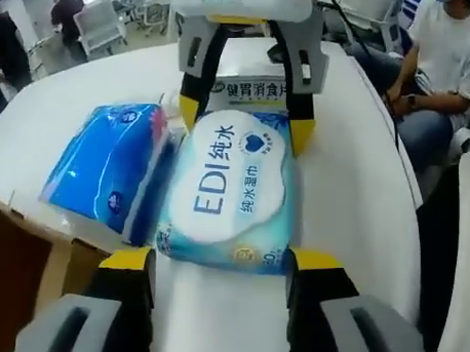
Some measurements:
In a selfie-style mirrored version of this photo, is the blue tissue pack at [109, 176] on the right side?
Yes.
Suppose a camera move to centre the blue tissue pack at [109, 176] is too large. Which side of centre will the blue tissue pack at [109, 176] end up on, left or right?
Right.
